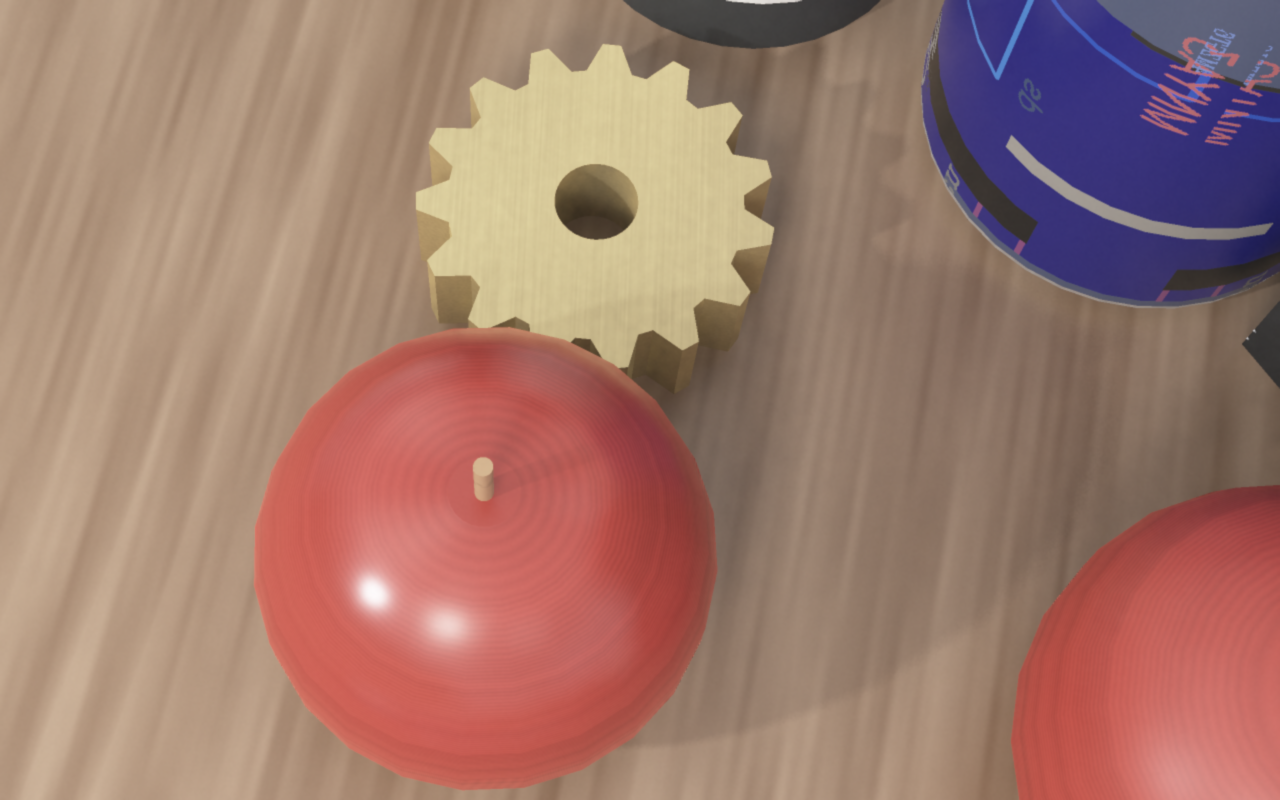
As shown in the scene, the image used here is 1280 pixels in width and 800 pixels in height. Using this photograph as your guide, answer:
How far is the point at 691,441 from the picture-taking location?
33.5cm

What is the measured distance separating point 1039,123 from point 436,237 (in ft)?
0.315

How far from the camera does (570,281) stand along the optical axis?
322 millimetres

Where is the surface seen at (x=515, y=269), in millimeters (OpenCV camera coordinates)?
(-19, -20, 322)

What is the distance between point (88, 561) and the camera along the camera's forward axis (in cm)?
32.2

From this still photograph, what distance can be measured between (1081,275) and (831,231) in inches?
1.66

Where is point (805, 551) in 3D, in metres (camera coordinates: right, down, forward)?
(0.026, 0.024, 0.329)

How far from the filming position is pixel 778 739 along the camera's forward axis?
0.319 meters

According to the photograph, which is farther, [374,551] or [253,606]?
[253,606]

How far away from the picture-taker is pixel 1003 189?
13.00 inches

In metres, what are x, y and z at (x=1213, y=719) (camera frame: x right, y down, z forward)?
(0.071, 0.040, 0.258)

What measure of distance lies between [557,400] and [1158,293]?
115mm

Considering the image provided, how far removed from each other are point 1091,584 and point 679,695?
70 mm

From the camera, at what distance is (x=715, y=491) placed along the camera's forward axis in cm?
33.2

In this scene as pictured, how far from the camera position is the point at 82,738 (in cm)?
31.3

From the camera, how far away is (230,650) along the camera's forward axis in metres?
0.319

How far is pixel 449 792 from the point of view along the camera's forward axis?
1.027 ft

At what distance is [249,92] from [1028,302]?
0.136 metres

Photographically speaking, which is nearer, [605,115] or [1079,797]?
[1079,797]

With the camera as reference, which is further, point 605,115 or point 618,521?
point 605,115

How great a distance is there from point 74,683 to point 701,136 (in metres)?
0.129
